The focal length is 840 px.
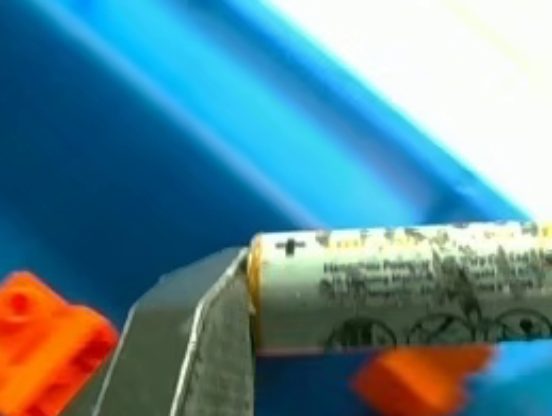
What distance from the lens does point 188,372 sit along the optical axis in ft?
0.23

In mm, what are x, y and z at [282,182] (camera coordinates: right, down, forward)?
(2, -7, 231)

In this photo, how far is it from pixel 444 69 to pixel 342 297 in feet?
0.63

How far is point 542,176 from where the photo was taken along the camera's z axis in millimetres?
265

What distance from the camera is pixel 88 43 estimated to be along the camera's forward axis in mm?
244

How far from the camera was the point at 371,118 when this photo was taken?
0.18 meters

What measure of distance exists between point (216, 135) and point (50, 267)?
56 millimetres

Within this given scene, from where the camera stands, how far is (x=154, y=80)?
23.8 centimetres

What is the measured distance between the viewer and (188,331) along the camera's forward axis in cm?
7.6

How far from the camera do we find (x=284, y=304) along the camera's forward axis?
0.10m

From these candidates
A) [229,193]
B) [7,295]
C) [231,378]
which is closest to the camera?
[231,378]

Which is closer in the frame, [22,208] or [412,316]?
[412,316]

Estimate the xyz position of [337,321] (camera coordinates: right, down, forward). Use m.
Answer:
(0.007, 0.013, 0.096)

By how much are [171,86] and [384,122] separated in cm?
7.8

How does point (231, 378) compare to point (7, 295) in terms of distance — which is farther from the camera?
point (7, 295)

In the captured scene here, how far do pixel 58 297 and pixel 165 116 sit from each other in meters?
0.06

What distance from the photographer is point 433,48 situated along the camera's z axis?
0.28m

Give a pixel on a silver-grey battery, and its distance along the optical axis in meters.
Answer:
[457, 289], 0.094 meters
